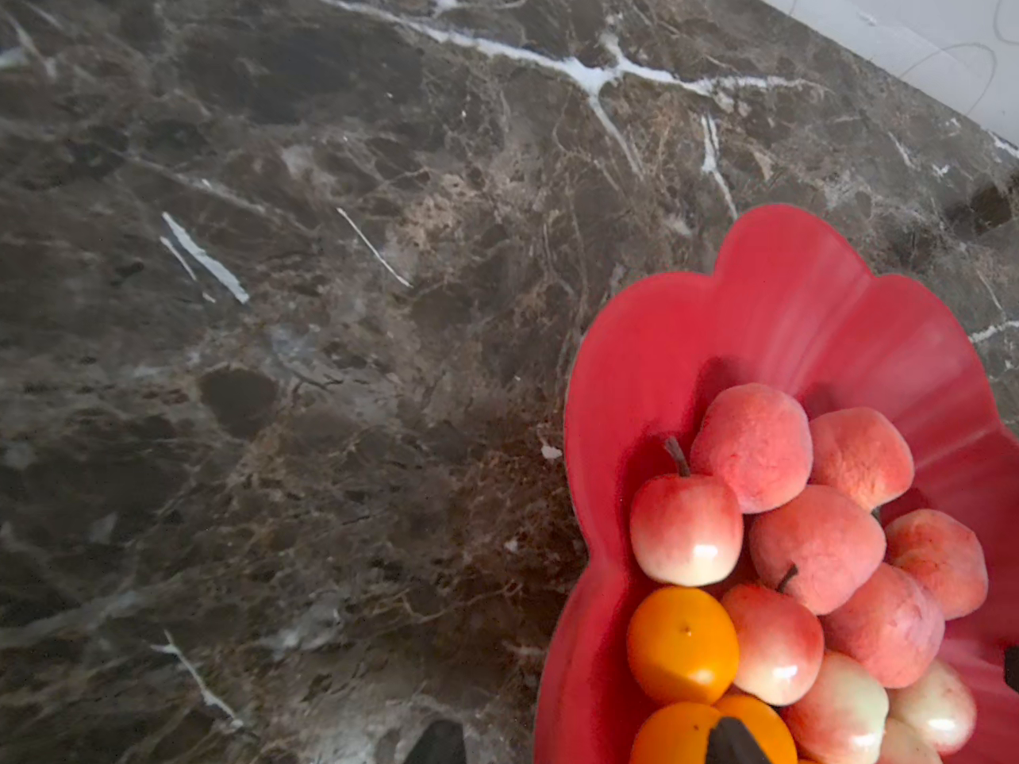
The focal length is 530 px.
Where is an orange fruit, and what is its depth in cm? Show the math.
Location: (682, 635)
Edges: (627, 644), (737, 646)
Span in the image = √((737 − 627)² + (646 − 644)²) = 110 px
Real span ≈ 3.1 cm
Depth = focal length × real span / span in the image = 530 × 3.1 / 110 = 14.9 cm
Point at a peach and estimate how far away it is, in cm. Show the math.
Location: (751, 447)
Edges: (710, 405), (804, 485)
Span in the image = √((804 − 710)² + (485 − 405)²) = 123 px
Real span ≈ 4.0 cm
Depth = focal length × real span / span in the image = 530 × 4.0 / 123 = 17.2 cm
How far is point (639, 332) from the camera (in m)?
0.15
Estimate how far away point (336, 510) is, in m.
0.14
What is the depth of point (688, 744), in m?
0.13
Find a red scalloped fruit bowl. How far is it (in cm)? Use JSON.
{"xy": [793, 318], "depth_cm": 19.7}
